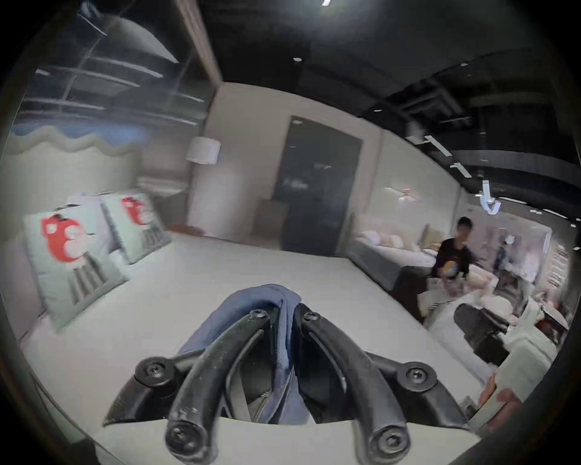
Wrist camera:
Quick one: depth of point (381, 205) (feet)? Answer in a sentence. The depth is 10.5 feet.
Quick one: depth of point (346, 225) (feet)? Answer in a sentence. The depth is 10.5 feet.
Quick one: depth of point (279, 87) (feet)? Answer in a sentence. The depth is 7.6 feet.
